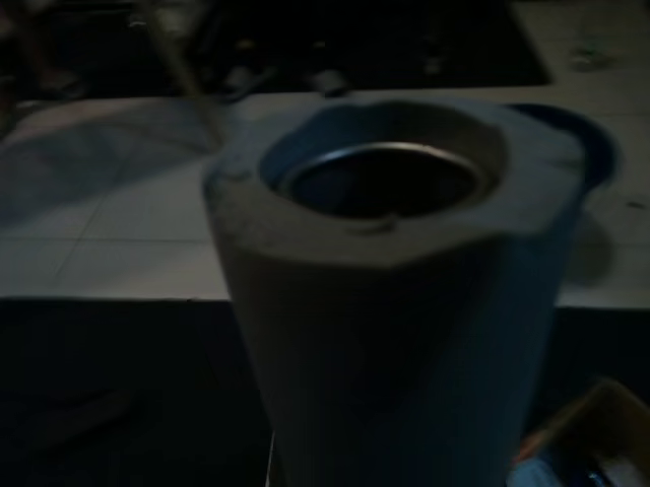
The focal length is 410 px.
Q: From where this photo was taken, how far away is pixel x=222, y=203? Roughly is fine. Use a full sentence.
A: In this image, the depth of pixel x=222, y=203 is roughly 0.07 m.
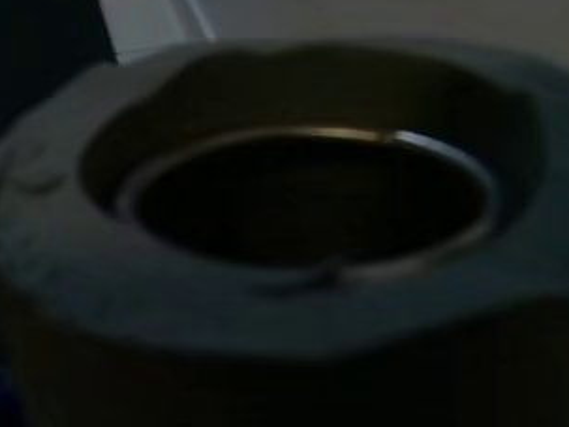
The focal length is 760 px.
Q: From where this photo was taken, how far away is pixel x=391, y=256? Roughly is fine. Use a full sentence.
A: In this image, the depth of pixel x=391, y=256 is roughly 0.09 m.
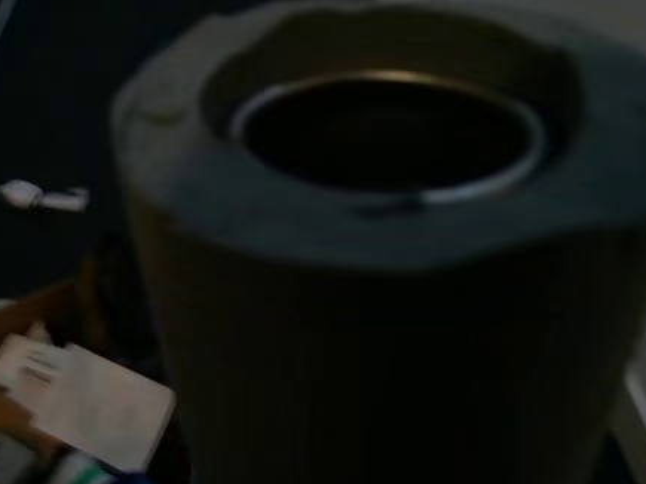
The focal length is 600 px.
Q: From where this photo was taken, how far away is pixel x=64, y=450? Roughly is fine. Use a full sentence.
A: In this image, the depth of pixel x=64, y=450 is roughly 0.64 m.
